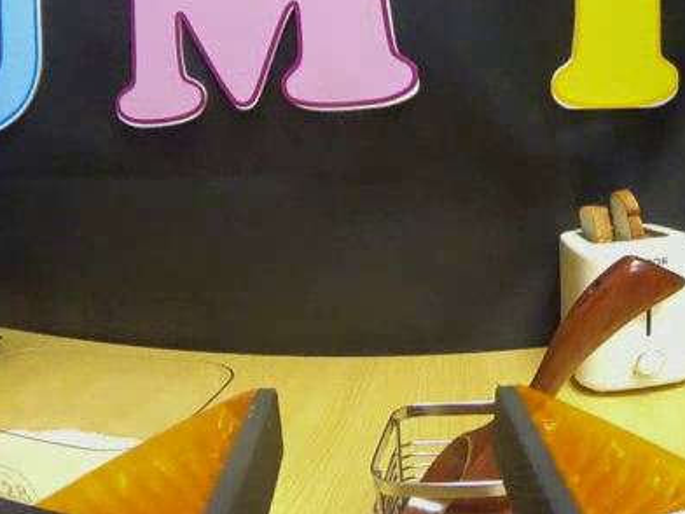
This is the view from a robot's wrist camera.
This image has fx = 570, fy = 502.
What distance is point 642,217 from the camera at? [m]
0.621 meters.
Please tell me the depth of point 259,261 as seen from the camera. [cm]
71.3 centimeters.
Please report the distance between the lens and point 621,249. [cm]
48.3 centimeters.
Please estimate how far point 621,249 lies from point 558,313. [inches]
9.0 inches.
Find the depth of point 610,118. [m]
0.581 meters.
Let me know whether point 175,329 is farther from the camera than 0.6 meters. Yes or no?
Yes.
